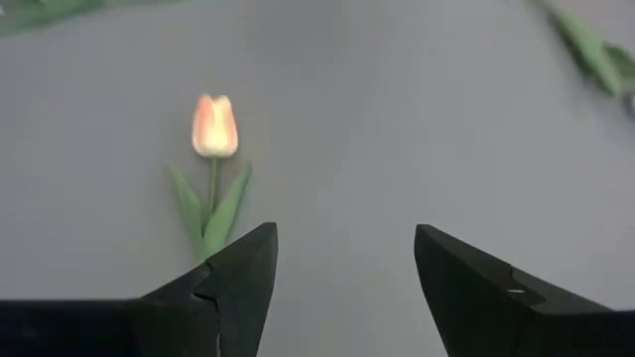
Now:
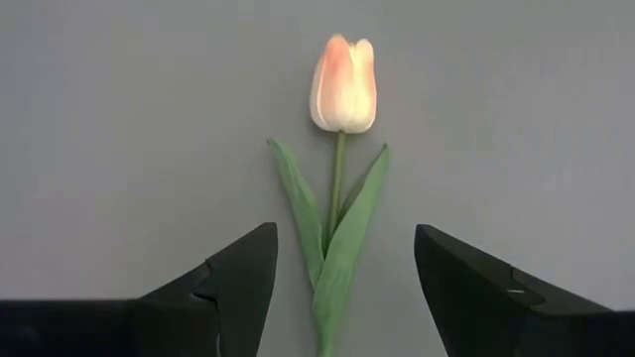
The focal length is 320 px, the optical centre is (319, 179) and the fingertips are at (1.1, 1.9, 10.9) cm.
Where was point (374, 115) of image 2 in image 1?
[236, 145]
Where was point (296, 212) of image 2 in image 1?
[183, 211]
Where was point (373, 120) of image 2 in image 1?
[235, 148]
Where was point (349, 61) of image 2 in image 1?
[212, 112]
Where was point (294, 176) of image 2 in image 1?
[180, 185]
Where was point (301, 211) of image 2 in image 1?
[186, 209]
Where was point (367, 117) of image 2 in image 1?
[228, 146]
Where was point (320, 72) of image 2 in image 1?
[196, 119]
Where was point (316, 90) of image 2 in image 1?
[194, 131]
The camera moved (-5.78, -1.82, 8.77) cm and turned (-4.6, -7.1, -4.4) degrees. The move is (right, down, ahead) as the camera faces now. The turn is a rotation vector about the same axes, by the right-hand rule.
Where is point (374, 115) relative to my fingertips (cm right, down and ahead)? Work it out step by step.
Match in image 1: (236, 145)
Lens distortion: small
With the camera's turn undone = (236, 145) rotated by (4.6, 7.1, 4.4) degrees = (280, 115)
Shift in x = 280 - 374 = -94 px
Pixels from centre = 280 - 319 = -39 px
Depth = (focal length * move right - pixels from centre * move ahead) / shift = (320 * (-5.78) - (-39) * 8.77) / (-94) = (-1849.6 - (-342.03)) / (-94) = -1507.57 / (-94) = 16.0 cm
Right of the camera = (x - centre x) * depth / focal length = (374 - 319) * 16.0 / 320 = 2.8 cm
Down from the camera = (y - centre y) * depth / focal length = (115 - 179) * 16.0 / 320 = -3.2 cm
Offset = (right, down, depth) - fingertips = (2.8, -3.2, 16.0) - (1.1, 1.9, 10.9) = (1.7, -5.1, 5.1) cm
Would the fingertips close on that exact spot? no
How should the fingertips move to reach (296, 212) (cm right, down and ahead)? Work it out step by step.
Match in image 1: (183, 211)
Lens distortion: small
With the camera's turn undone = (183, 211) rotated by (4.6, 7.1, 4.4) degrees = (227, 176)
Shift in x = 227 - 296 = -69 px
Pixels from centre = 227 - 319 = -92 px
Depth = (focal length * move right - pixels from centre * move ahead) / shift = (320 * (-5.78) - (-92) * 8.77) / (-69) = (-1849.6 - (-806.84)) / (-69) = -1042.76 / (-69) = 15.1 cm
Right of the camera = (x - centre x) * depth / focal length = (296 - 319) * 15.1 / 320 = -1.1 cm
Down from the camera = (y - centre y) * depth / focal length = (212 - 179) * 15.1 / 320 = 1.6 cm
Offset = (right, down, depth) - fingertips = (-1.1, 1.6, 15.1) - (1.1, 1.9, 10.9) = (-2.2, -0.3, 4.2) cm
Would the fingertips close on that exact spot? no
